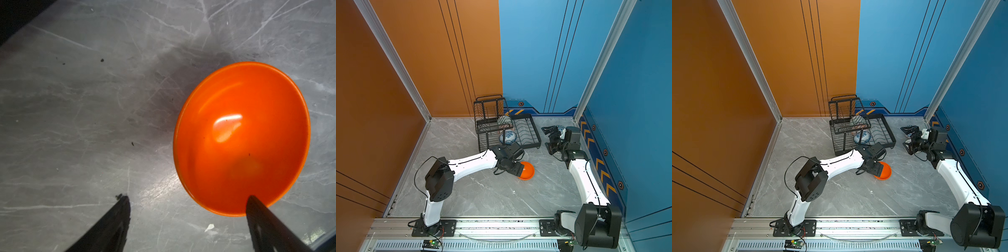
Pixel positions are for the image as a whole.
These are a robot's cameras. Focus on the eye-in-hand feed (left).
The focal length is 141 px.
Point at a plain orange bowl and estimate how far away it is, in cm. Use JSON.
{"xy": [243, 135], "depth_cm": 15.3}
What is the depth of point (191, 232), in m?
0.176
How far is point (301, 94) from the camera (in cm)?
11.2
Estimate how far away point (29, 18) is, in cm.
11.9
